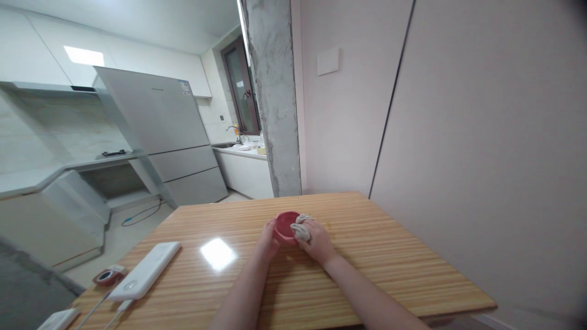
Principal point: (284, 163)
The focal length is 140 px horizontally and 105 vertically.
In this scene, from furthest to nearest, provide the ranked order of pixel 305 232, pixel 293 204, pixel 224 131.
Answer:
pixel 224 131 → pixel 293 204 → pixel 305 232

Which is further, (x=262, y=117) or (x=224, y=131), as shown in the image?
(x=224, y=131)

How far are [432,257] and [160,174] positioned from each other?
6.114 feet

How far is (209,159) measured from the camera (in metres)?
1.52

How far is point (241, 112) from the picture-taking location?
7.044 feet

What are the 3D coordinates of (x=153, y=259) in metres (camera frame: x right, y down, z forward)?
(-0.362, 0.351, 0.391)

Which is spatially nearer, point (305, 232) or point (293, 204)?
point (305, 232)

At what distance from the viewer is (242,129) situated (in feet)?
7.39

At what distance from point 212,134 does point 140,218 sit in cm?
182.1

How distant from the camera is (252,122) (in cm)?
214.2

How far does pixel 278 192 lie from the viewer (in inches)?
42.90

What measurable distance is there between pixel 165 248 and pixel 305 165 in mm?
729

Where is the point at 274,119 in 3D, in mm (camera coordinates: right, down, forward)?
(-54, -318, 790)

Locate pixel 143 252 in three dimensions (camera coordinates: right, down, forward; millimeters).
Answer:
(-440, 371, 442)

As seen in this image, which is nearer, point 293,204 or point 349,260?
point 349,260

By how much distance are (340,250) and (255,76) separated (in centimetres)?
101.7

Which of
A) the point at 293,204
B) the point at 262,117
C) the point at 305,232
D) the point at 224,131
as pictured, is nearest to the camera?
the point at 305,232

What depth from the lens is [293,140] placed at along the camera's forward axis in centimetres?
75.3

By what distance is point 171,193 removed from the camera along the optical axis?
149.4cm

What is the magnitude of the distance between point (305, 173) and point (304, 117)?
43.3cm

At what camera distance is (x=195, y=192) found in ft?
5.08

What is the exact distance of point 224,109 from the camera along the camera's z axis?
2141mm

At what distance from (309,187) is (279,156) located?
0.33 meters
